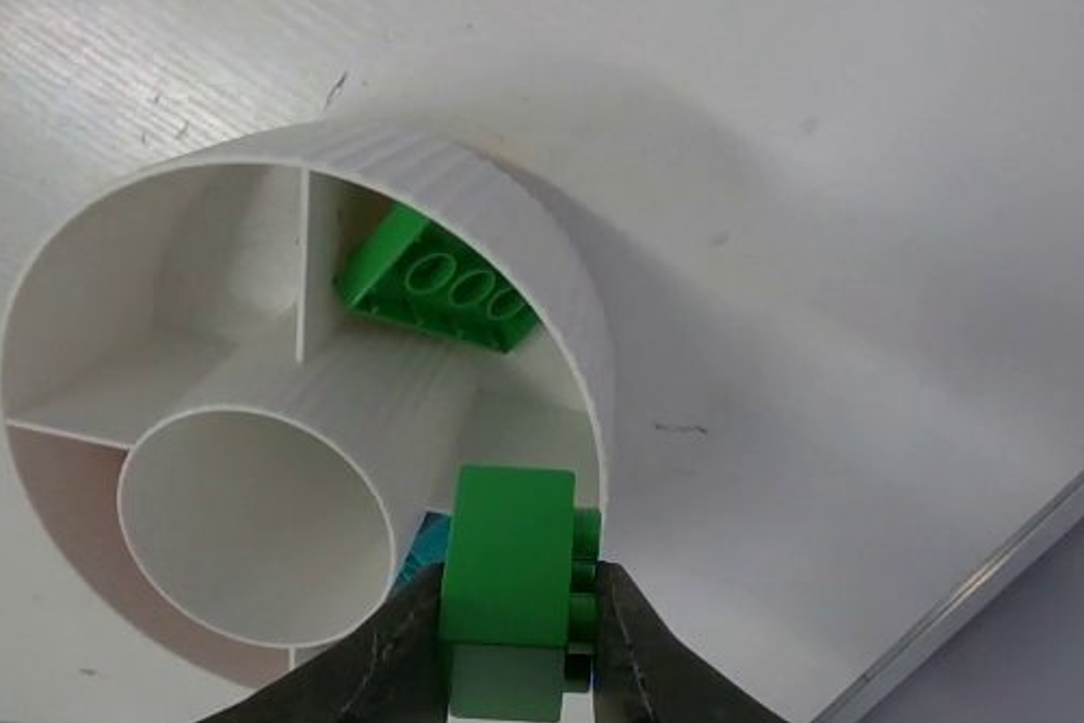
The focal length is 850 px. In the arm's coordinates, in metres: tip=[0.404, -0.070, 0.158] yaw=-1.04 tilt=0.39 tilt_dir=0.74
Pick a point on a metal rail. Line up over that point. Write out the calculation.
Metal rail: pixel (1056, 501)
Where the gripper would land: (521, 579)
Gap right in the picture ≈ 0.167 m
Gap up in the picture ≈ -0.062 m, ignoring height (the point only appears above the landing spot because of the viewpoint)
Picture right, in the arm's axes = (cos(yaw), sin(yaw)) = (cos(-1.04), sin(-1.04)) = (0.506, -0.862)
Picture up, in the arm's axes = (-sin(yaw), cos(yaw)) = (0.862, 0.506)
Move = gap right × picture right + gap up × picture up = 0.167 × (0.506, -0.862) + (-0.062) × (0.862, 0.506) = (0.031, -0.175) m
New position = tip + move = (0.404, -0.070) + (0.031, -0.175) = (0.435, -0.245) m
Length of the move = √(0.031² + (-0.175)²) = 0.178 m
Lined up before the move (within 0.02 m)? 0.178 ≥ 0.02, so no
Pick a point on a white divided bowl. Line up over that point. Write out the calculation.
White divided bowl: pixel (557, 317)
Where the gripper would land: (521, 579)
Gap right in the picture ≈ 0.001 m
Gap up in the picture ≈ 0.030 m
Picture right, in the arm's axes = (cos(yaw), sin(yaw)) = (cos(-1.04), sin(-1.04)) = (0.506, -0.862)
Picture up, in the arm's axes = (-sin(yaw), cos(yaw)) = (0.862, 0.506)
Move = gap right × picture right + gap up × picture up = 0.001 × (0.506, -0.862) + 0.030 × (0.862, 0.506) = (0.026, 0.014) m
New position = tip + move = (0.404, -0.070) + (0.026, 0.014) = (0.430, -0.056) m
Length of the move = √(0.026² + 0.014²) = 0.030 m
Lined up before the move (within 0.02 m)? 0.030 ≥ 0.02, so no
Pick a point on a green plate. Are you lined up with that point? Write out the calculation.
Green plate: pixel (438, 284)
Where the gripper would land: (521, 579)
Gap right in the picture ≈ -0.030 m
Gap up in the picture ≈ 0.030 m
Picture right, in the arm's axes = (cos(yaw), sin(yaw)) = (cos(-1.04), sin(-1.04)) = (0.506, -0.862)
Picture up, in the arm's axes = (-sin(yaw), cos(yaw)) = (0.862, 0.506)
Move = gap right × picture right + gap up × picture up = -0.030 × (0.506, -0.862) + 0.030 × (0.862, 0.506) = (0.011, 0.041) m
New position = tip + move = (0.404, -0.070) + (0.011, 0.041) = (0.415, -0.029) m
Length of the move = √(0.011² + 0.041²) = 0.042 m
Lined up (within 0.02 m)? 0.042 ≥ 0.02, so no
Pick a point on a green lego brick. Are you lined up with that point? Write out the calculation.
Green lego brick: pixel (513, 576)
Where the gripper would land: (521, 579)
Gap right in the picture ≈ 0.000 m
Gap up in the picture ≈ 0.010 m
Picture right, in the arm's axes = (cos(yaw), sin(yaw)) = (cos(-1.04), sin(-1.04)) = (0.506, -0.862)
Picture up, in the arm's axes = (-sin(yaw), cos(yaw)) = (0.862, 0.506)
Move = gap right × picture right + gap up × picture up = 0.000 × (0.506, -0.862) + 0.010 × (0.862, 0.506) = (0.009, 0.005) m
New position = tip + move = (0.404, -0.070) + (0.009, 0.005) = (0.413, -0.065) m
Length of the move = √(0.009² + 0.005²) = 0.010 m
Lined up (within 0.02 m)? 0.010 < 0.02, so yes
